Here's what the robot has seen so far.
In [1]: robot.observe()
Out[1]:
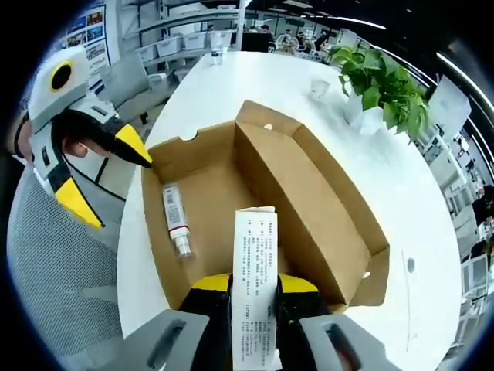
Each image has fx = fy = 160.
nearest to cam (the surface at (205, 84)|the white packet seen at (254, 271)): white packet seen at (254, 271)
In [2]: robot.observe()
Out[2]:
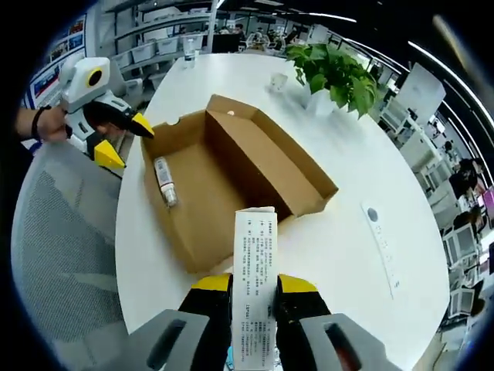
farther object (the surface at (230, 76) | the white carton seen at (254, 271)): surface at (230, 76)
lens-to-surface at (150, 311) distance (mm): 179
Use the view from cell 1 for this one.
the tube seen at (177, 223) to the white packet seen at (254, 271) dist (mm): 157
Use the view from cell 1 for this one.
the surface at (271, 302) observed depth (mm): 84
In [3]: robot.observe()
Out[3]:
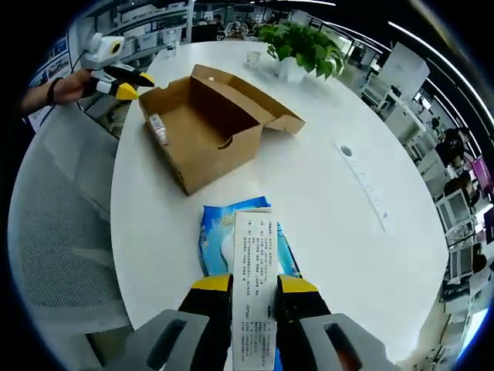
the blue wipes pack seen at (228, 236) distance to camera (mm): 215
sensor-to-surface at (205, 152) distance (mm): 210
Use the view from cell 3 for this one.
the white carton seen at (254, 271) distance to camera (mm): 90
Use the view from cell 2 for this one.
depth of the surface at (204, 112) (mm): 306
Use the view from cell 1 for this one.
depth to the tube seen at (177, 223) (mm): 206
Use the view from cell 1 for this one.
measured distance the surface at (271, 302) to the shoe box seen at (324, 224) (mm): 128
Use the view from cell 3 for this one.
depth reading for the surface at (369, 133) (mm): 514
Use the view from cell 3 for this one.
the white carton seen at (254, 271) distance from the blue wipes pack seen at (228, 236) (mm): 130
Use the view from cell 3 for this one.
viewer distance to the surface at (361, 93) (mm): 2098
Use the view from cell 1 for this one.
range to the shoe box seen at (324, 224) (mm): 183
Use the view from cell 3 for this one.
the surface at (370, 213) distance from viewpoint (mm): 323
